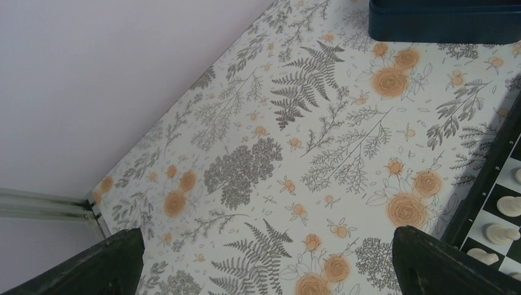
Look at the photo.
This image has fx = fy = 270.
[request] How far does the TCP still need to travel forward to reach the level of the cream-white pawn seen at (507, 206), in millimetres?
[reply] 142 mm
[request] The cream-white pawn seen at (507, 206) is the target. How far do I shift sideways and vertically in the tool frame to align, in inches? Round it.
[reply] Right by 9 in, down by 4 in
